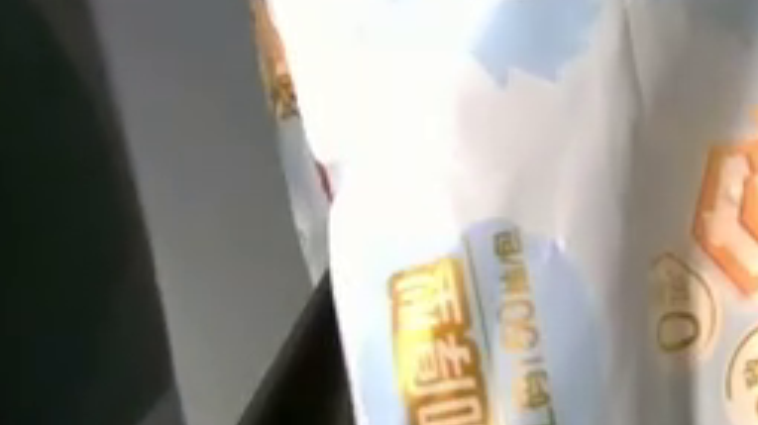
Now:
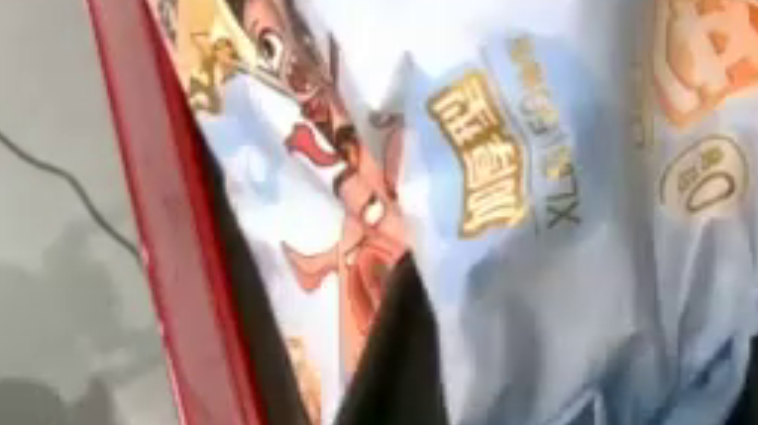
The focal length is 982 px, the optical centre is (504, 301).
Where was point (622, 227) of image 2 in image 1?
moved
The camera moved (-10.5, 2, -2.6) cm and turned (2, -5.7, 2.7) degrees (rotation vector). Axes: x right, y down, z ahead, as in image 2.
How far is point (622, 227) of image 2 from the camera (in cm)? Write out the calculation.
Same point in image 1: it moved, so can't triangulate
Depth by eye ≈ 9.1 cm
